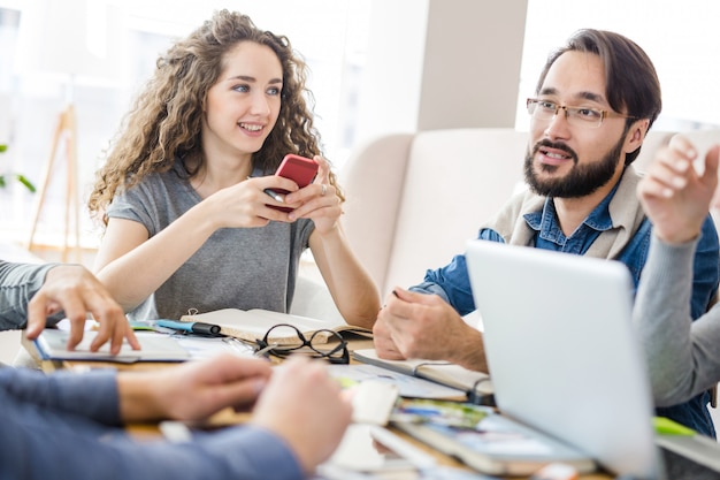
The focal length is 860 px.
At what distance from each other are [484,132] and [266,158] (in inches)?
27.4

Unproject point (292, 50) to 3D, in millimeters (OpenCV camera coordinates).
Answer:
(-169, -476, 2145)

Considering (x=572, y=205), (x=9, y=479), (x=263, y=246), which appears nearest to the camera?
(x=9, y=479)

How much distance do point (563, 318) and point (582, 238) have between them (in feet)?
2.68

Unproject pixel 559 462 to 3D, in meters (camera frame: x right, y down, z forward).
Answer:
(0.19, 0.21, 0.83)

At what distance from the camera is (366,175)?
267cm

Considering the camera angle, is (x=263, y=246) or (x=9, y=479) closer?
(x=9, y=479)

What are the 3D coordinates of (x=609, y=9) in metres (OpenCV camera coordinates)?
(1.14, -1.05, 3.92)

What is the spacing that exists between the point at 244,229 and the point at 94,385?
110cm

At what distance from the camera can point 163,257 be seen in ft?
5.55

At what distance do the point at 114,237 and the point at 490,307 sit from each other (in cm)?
109

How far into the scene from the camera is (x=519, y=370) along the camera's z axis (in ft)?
3.07

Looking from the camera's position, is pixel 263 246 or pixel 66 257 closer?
pixel 263 246

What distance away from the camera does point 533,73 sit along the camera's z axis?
12.5 ft

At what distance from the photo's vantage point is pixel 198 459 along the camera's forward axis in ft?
2.11

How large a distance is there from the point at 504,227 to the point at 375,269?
0.96m

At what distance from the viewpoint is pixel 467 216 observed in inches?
95.7

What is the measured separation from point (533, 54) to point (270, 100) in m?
2.09

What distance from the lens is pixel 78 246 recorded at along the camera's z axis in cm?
337

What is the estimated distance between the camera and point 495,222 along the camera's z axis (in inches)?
71.0

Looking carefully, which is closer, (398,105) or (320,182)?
(320,182)

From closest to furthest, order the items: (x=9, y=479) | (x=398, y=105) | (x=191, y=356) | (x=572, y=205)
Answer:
(x=9, y=479) → (x=191, y=356) → (x=572, y=205) → (x=398, y=105)

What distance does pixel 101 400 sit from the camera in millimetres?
894
